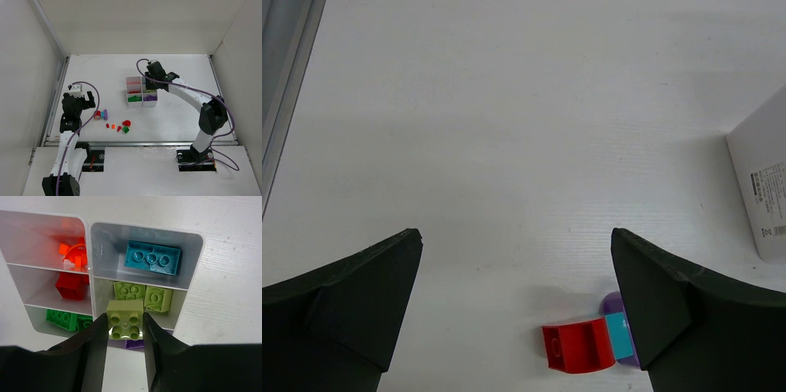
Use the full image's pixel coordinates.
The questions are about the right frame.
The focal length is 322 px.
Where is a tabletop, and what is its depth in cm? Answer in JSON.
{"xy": [508, 122], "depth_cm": 33.5}
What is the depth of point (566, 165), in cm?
32.4
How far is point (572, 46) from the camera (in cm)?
37.3
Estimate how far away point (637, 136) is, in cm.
34.0
